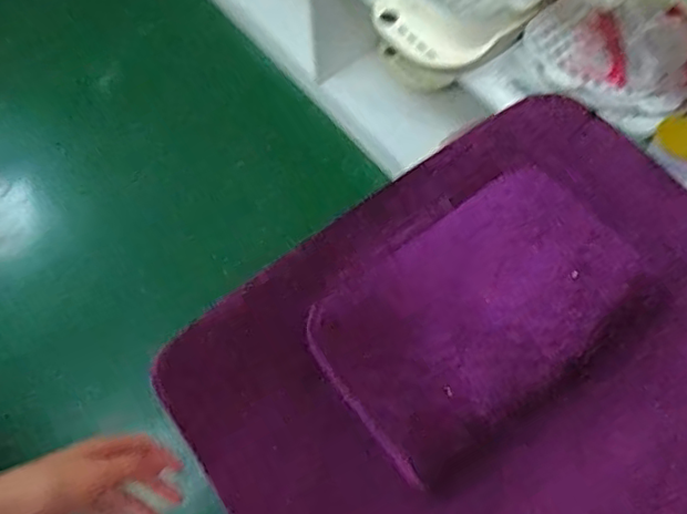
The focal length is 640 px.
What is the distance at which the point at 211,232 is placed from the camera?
1751 mm

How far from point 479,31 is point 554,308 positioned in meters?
0.609

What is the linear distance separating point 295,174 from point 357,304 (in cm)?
108.7

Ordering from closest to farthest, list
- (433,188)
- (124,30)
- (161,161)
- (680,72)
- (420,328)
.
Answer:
1. (420,328)
2. (433,188)
3. (680,72)
4. (124,30)
5. (161,161)

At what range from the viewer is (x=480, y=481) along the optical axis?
0.739 m

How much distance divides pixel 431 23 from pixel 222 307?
67.9 centimetres

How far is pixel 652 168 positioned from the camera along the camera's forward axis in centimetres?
86.7

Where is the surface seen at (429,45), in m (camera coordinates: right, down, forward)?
(0.156, -0.383, 1.163)

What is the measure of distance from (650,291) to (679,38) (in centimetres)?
46.4

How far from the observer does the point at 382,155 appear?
183.5 cm

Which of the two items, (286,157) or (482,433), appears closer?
(482,433)

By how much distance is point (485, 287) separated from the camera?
0.733 metres

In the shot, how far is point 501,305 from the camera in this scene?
724 millimetres

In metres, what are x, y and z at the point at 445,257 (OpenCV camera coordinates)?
(0.121, 0.001, 0.760)

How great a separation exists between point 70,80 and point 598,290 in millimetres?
1250

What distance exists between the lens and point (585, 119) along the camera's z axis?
35.68 inches

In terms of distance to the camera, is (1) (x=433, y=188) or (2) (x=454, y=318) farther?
(1) (x=433, y=188)

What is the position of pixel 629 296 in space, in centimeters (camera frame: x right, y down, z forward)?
(32.8, 4.5, 73.5)

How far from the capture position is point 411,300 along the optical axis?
0.732m

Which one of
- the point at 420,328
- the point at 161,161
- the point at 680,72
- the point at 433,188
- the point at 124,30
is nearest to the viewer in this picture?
the point at 420,328

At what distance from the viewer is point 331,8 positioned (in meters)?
1.627

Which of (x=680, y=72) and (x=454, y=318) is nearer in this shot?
(x=454, y=318)

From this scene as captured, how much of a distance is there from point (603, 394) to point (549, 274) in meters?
0.146
